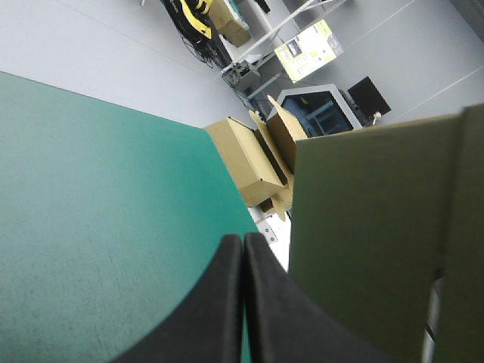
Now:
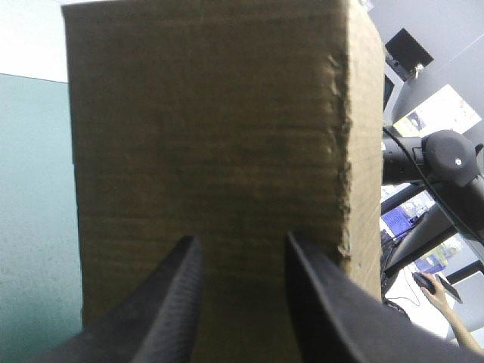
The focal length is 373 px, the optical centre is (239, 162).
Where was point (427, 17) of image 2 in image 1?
[390, 70]
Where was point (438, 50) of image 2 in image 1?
[395, 102]
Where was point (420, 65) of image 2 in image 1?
[378, 113]
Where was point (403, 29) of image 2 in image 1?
[367, 78]
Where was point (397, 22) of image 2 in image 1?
[363, 70]
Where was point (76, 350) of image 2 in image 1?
on the gripper
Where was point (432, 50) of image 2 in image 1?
[391, 101]
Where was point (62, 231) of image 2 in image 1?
[43, 262]
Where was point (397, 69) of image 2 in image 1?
[357, 113]
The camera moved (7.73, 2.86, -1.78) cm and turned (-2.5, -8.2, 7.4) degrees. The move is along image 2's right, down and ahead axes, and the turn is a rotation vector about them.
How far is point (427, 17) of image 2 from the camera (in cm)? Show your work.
Same point in image 1: (390, 70)
Lens distortion: small
With the camera's turn undone = (390, 70) rotated by (2.5, 8.2, -7.4) degrees = (443, 21)
Shift in x = 443 − 427 = 16 px
Pixels from centre = 443 − 239 = 204 px
Depth = (focal length × move right − pixels from centre × move ahead) / shift = (373 × 7.73 − 204 × (-1.78)) / 16 = (2883.29 − (-363.12)) / 16 = 3246.41 / 16 = 202.9 cm
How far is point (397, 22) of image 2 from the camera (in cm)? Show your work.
Same point in image 1: (363, 70)
Lens distortion: small
With the camera's turn undone = (363, 70) rotated by (2.5, 8.2, -7.4) degrees = (412, 27)
Shift in x = 412 − 397 = 15 px
Pixels from centre = 412 − 239 = 173 px
Depth = (focal length × move right − pixels from centre × move ahead) / shift = (373 × 7.73 − 173 × (-1.78)) / 15 = (2883.29 − (-307.94)) / 15 = 3191.23 / 15 = 212.7 cm
